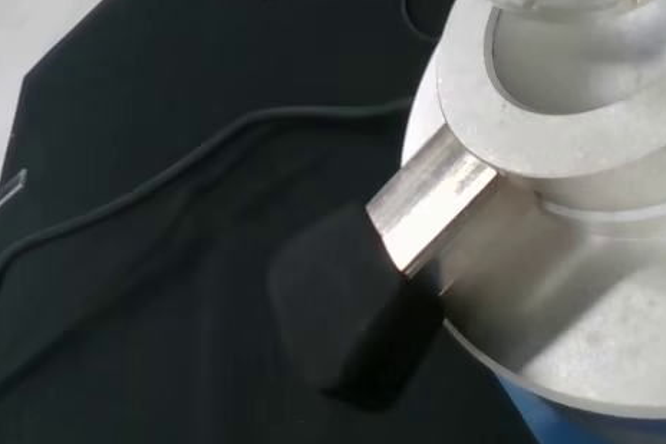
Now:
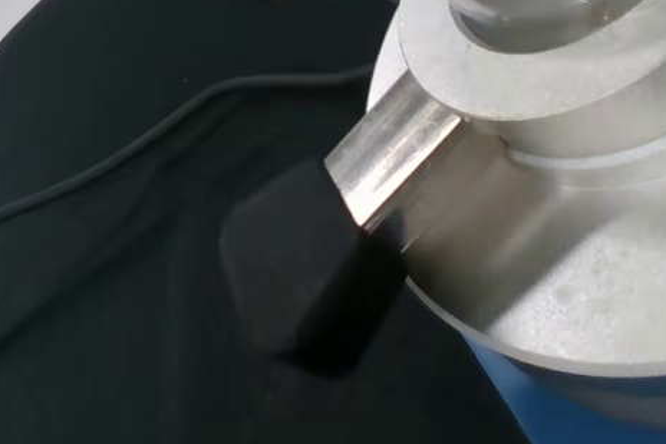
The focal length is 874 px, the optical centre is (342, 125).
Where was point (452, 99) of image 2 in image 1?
[489, 155]
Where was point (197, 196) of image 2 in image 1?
[229, 224]
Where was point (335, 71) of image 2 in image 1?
[363, 104]
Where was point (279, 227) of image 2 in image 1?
[324, 269]
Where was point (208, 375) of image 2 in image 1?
[241, 401]
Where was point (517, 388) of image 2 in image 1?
[547, 425]
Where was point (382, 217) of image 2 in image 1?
[422, 263]
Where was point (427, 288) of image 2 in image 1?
[463, 329]
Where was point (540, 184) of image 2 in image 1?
[571, 233]
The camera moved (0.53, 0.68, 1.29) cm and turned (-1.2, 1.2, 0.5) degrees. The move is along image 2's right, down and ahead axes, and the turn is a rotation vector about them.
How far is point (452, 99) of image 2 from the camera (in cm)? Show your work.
Same point in image 1: (489, 155)
Lens distortion: small
With the camera's turn undone = (489, 155) rotated by (1.2, -1.2, -0.5) degrees = (470, 135)
Disparity in y = 135 - 99 = 36 px
Pixels from centre = 135 - 125 = 10 px
Depth = (focal length · move down - pixels from centre · move ahead) / disparity = (874 · 0.68 - 10 · 1.29) / 36 = (594.32 - 12.9) / 36 = 581.42 / 36 = 16.2 cm
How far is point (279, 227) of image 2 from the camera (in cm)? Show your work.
Same point in image 1: (324, 269)
Lens distortion: small
With the camera's turn undone = (324, 269) rotated by (1.2, -1.2, -0.5) degrees = (307, 251)
Disparity in x = 307 - 279 = 28 px
Pixels from centre = 307 - 342 = -35 px
Depth = (focal length · move right - pixels from centre · move ahead) / disparity = (874 · 0.53 - (-35) · 1.29) / 28 = (463.22 - (-45.15)) / 28 = 508.37 / 28 = 18.2 cm
